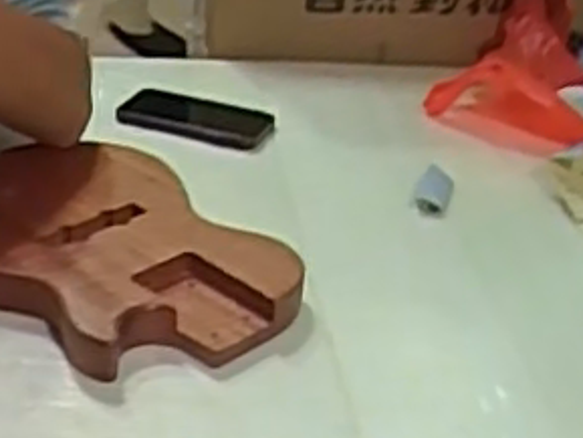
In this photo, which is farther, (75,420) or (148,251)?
(148,251)

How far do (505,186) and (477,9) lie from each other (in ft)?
1.002

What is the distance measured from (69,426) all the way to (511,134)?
0.562 metres

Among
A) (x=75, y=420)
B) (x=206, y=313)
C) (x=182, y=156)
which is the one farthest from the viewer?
(x=182, y=156)

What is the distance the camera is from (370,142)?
1.052 metres

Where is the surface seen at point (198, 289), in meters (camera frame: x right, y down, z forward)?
(-0.063, 0.048, 0.797)

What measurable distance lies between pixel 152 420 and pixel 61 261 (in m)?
0.141

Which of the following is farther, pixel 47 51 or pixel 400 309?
pixel 47 51

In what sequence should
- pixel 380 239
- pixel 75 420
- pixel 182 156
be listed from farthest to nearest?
pixel 182 156 → pixel 380 239 → pixel 75 420

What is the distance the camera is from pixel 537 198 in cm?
100.1

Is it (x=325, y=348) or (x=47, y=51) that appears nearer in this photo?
(x=325, y=348)

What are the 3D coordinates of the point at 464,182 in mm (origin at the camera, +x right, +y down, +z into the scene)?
(148, -31, 1019)

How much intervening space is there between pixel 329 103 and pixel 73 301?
456 mm

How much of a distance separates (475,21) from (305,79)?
0.672 ft

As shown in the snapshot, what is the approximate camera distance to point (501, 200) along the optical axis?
99.0cm

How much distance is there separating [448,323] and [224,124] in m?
0.339

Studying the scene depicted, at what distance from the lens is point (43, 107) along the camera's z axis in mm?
938

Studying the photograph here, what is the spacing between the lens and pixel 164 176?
930mm

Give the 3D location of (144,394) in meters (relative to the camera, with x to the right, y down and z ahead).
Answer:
(-0.093, 0.111, 0.734)

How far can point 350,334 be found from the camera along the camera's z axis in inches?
32.04

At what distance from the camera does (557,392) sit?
77.8cm

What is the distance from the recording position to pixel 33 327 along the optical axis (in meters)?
0.787

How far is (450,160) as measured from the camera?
110.0 centimetres
